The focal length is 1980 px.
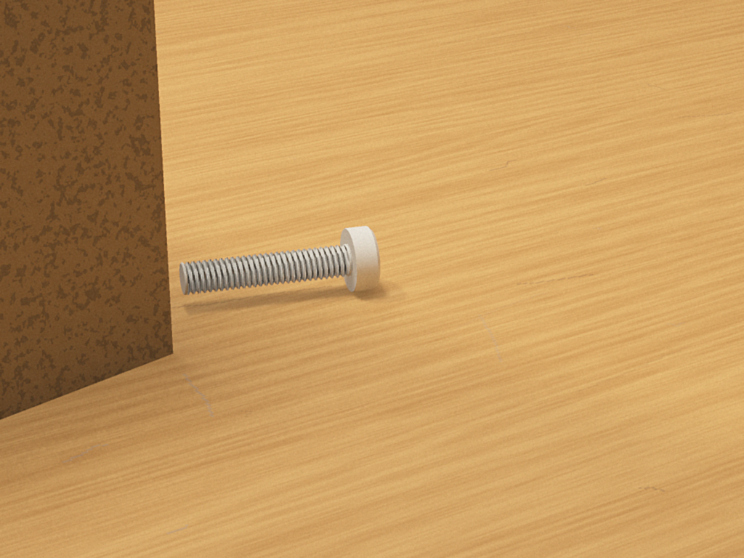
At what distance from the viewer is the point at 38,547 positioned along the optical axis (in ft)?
1.170

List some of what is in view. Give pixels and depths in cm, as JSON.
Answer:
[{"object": "bolt", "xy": [291, 266], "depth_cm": 46.4}]

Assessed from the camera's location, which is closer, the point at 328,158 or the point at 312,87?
the point at 328,158

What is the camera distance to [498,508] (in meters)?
0.368

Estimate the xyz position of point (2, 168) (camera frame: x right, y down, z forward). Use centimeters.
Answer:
(-7.3, -2.2, 39.2)

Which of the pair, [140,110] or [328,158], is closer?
[140,110]

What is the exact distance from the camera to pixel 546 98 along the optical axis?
2.049 ft

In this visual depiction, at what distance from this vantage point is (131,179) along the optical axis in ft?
1.368

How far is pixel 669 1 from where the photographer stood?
2.444ft

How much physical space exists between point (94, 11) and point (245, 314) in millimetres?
90

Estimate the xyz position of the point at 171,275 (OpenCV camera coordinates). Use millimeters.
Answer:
(-49, -1, 484)

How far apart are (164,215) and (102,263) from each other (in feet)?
0.061

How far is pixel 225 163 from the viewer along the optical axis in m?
0.567

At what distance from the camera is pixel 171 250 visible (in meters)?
0.500

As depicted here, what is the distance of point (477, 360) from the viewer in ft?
1.420

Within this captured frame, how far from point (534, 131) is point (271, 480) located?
0.777 ft

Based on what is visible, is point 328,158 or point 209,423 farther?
point 328,158

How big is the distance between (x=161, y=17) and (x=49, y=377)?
0.339 meters
